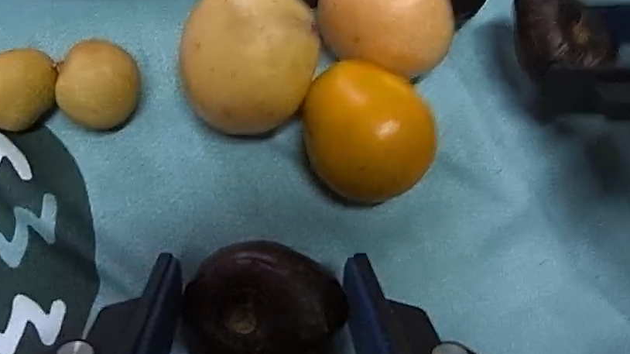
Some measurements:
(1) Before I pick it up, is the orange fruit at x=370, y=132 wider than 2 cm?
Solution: yes
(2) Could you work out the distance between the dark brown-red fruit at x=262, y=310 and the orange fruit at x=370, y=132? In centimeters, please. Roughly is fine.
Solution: 5 cm
